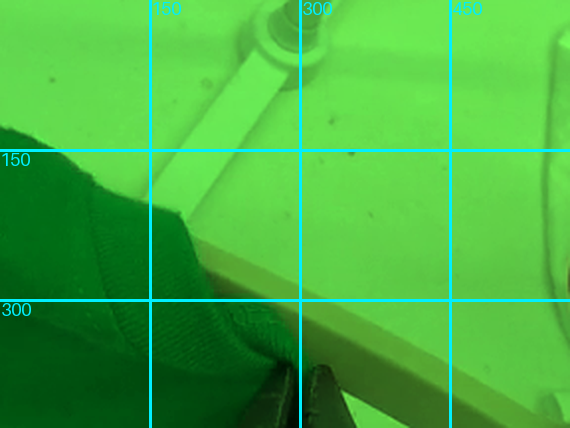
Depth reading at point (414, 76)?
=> 59.0 centimeters
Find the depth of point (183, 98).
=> 52.9 centimeters
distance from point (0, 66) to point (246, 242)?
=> 18.7 centimeters
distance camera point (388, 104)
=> 57.3 centimeters
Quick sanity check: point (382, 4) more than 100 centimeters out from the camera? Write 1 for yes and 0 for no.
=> 0
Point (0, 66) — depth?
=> 50.3 centimeters
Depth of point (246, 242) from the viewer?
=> 49.7 centimeters
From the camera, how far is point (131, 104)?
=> 51.7 centimeters
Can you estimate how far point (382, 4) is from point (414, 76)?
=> 6.4 centimeters
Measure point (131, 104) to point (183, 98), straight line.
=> 3.4 centimeters
